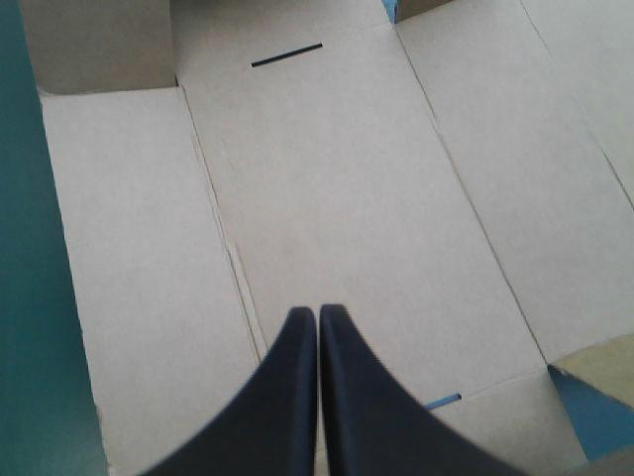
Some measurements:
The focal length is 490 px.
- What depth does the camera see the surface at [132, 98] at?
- 14.7 inches
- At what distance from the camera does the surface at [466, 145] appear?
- 13.8 inches
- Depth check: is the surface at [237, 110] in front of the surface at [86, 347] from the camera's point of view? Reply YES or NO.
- NO
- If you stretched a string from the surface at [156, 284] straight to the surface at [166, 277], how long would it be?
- 0.3 inches
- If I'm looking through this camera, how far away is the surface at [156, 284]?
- 13.0 inches
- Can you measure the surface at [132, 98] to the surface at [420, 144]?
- 8.6 inches
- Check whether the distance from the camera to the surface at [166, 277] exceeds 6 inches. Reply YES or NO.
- YES
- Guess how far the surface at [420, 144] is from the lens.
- 13.9 inches
